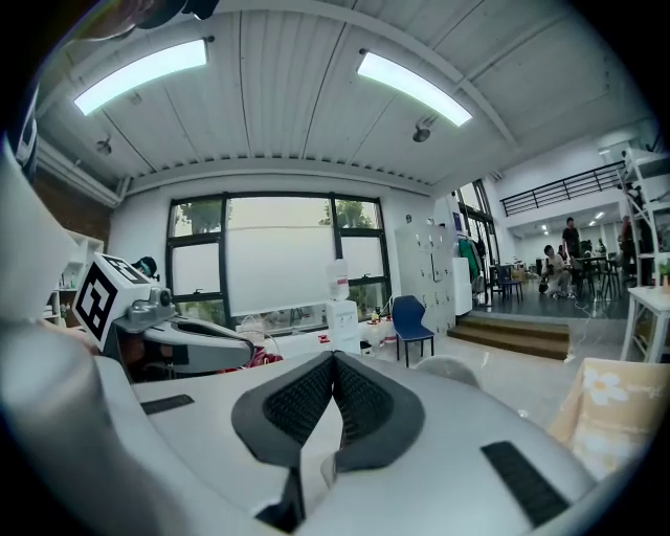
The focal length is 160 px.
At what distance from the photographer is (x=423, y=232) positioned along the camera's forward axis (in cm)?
218.6

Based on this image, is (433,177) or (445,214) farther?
(445,214)

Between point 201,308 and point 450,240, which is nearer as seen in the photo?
point 201,308

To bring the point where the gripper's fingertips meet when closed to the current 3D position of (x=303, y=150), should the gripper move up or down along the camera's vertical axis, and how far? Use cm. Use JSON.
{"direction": "up", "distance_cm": 170.4}

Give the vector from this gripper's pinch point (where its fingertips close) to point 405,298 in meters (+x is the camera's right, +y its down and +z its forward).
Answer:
(0.912, 0.285, 1.835)

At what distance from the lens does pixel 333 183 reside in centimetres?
225.9

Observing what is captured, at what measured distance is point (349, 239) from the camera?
260.4cm

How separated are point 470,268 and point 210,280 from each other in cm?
461.1

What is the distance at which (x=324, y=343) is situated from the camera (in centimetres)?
167.3

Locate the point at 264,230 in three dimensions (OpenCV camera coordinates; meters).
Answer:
(-1.055, -0.622, 2.189)

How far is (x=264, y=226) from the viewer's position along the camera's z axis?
2194 millimetres

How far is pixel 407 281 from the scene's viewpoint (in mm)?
2335

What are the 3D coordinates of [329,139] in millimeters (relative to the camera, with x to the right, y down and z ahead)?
(-82, -1696, 1669)

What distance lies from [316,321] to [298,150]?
249.5 centimetres

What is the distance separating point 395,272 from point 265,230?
218.4cm

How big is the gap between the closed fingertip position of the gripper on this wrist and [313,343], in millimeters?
2160

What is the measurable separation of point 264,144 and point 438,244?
2.88 metres

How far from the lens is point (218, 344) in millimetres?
115

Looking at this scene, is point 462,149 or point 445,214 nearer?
point 462,149

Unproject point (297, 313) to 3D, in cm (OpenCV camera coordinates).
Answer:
(-57.0, 61.4, 231.4)

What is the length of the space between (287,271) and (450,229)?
291.0cm

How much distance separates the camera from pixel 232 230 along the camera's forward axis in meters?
2.03

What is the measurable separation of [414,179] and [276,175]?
250.8 cm

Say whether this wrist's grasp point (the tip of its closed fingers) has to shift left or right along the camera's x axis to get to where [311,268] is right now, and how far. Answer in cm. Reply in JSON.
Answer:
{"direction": "left", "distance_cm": 35.9}

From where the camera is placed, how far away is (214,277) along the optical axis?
6.171 ft

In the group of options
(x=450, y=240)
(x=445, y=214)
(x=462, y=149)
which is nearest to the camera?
(x=462, y=149)

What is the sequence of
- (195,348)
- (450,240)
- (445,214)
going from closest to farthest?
(195,348)
(450,240)
(445,214)
